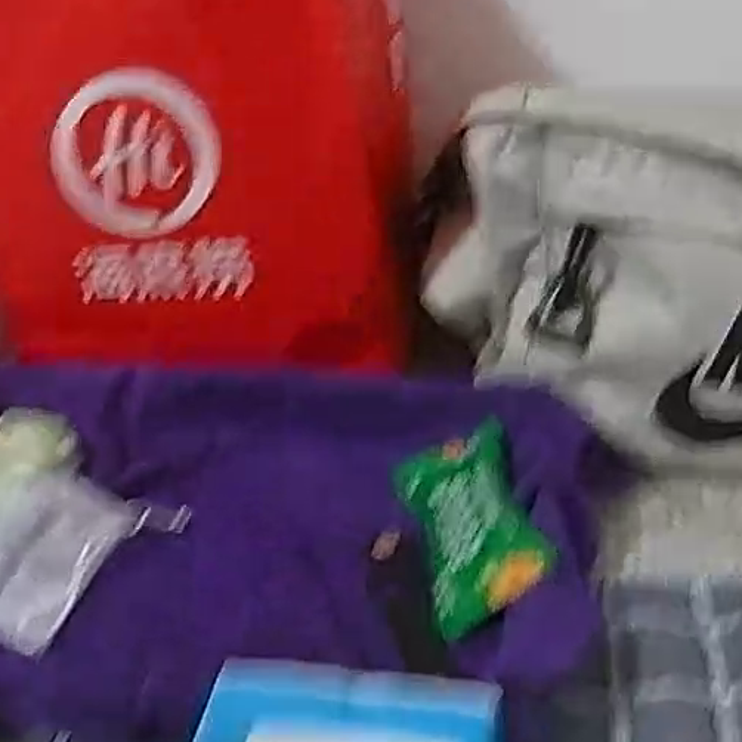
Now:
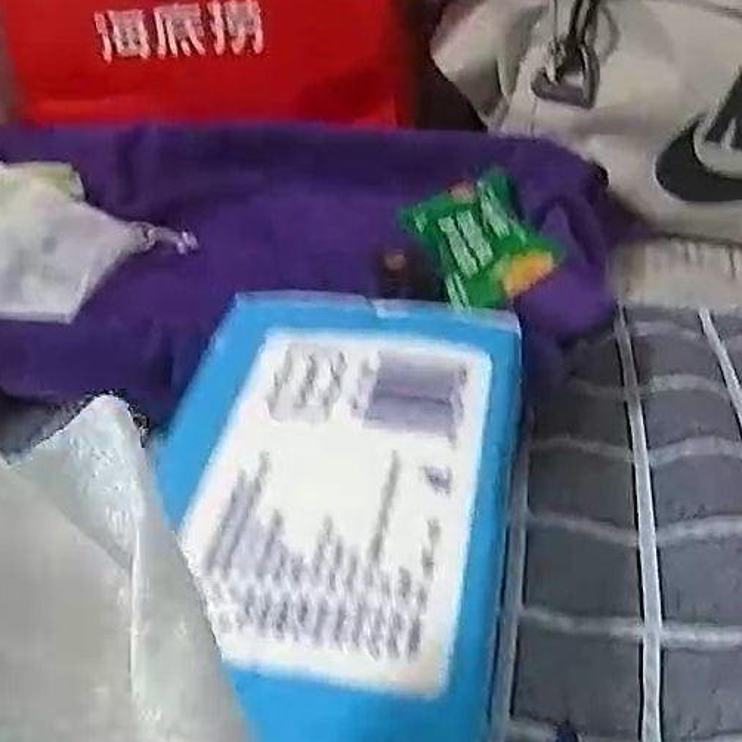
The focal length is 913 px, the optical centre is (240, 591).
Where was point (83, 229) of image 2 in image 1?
[73, 517]
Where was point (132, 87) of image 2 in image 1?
[118, 324]
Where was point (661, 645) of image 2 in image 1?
out of view
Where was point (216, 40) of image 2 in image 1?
[198, 284]
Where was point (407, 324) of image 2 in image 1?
[382, 714]
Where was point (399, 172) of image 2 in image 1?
[392, 424]
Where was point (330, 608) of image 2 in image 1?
out of view
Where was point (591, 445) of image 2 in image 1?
out of view
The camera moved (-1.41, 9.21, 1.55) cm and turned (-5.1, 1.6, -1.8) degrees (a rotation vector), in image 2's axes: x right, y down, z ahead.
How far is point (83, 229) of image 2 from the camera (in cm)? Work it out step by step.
In image 1: (73, 517)
Lens distortion: too large to triangulate
Depth by eye ≈ 38.7 cm
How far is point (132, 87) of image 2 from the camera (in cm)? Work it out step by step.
In image 1: (118, 324)
Lens distortion: too large to triangulate
Depth by eye ≈ 45.2 cm
